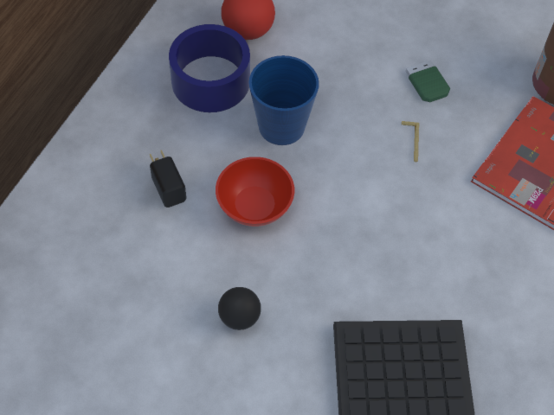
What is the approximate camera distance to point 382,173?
106.6 cm

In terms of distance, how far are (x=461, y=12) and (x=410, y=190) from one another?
280 millimetres

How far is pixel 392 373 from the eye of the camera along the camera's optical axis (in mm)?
924

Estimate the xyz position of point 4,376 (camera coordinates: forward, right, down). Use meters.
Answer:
(0.930, -0.267, 0.166)

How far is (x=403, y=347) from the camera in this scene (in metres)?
0.94

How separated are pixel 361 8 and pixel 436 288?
0.40 metres

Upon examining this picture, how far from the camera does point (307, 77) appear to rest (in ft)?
3.44

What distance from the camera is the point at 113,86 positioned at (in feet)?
3.67

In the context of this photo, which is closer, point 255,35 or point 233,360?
point 233,360

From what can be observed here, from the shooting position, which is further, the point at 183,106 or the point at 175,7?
the point at 175,7

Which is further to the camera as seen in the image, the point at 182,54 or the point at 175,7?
the point at 175,7

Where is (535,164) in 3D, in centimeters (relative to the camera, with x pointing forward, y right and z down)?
(106.6, 29.0, -4.8)

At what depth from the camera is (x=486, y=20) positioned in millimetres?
1190

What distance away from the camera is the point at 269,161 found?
103.2 centimetres

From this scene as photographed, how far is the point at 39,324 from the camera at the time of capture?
3.149ft

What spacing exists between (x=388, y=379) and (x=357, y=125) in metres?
0.32

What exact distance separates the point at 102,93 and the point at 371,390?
0.47 m
